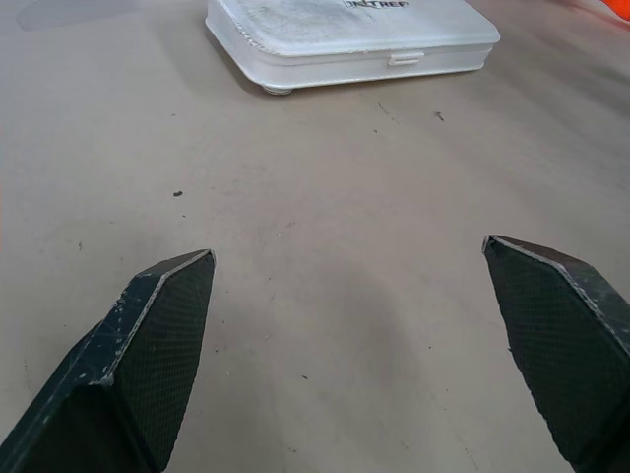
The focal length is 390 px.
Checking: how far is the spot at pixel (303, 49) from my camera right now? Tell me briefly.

Estimated at 7.9 in.

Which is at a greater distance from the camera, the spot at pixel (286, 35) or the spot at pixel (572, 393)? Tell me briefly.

The spot at pixel (286, 35) is the farther one.

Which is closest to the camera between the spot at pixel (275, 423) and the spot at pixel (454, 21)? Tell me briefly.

Going with the spot at pixel (275, 423).

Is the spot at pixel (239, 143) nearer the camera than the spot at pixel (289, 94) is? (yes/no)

yes

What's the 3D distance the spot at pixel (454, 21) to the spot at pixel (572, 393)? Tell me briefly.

Best guess: 10.3 in.

